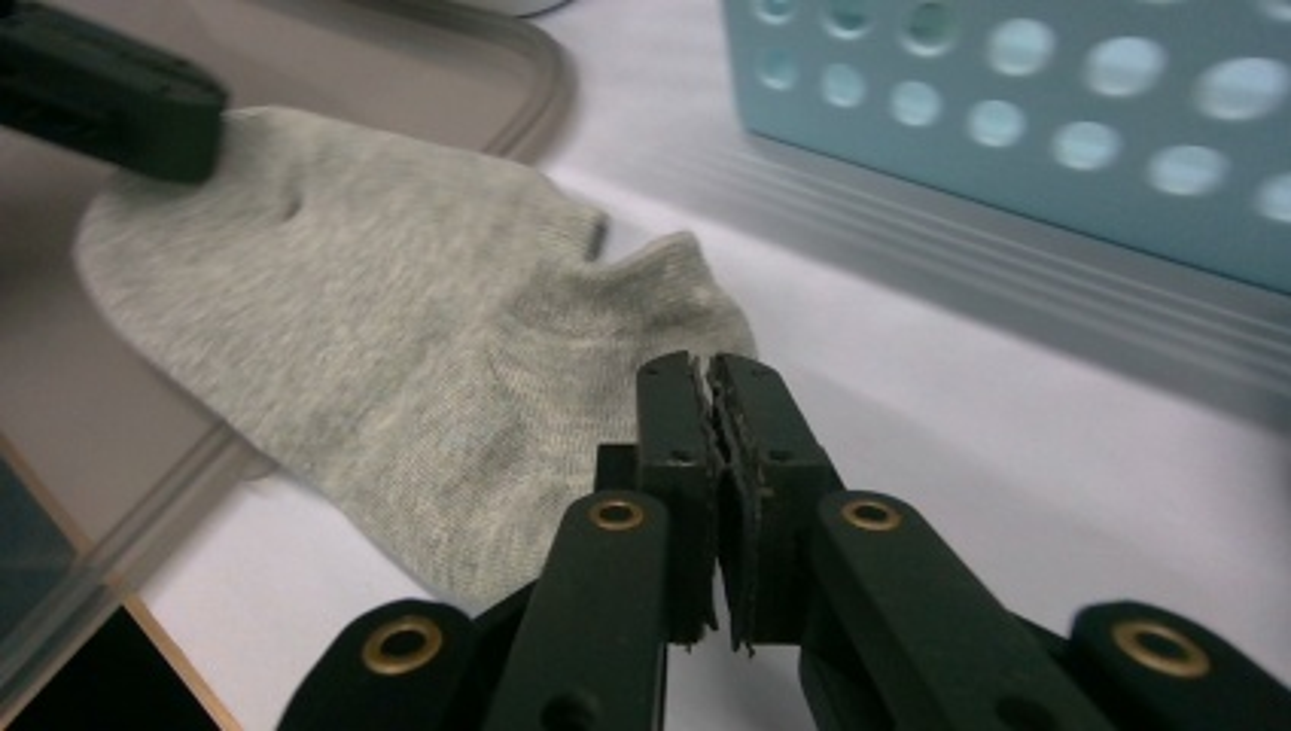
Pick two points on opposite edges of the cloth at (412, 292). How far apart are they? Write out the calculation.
Physical size ≈ 8.3 cm
Endpoints: (274, 460), (516, 166)
Apparent size = √((516 - 274)² + (460 - 166)²) = 381 px
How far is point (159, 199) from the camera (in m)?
0.163
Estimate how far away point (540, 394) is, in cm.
12.0
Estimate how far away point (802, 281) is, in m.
0.137
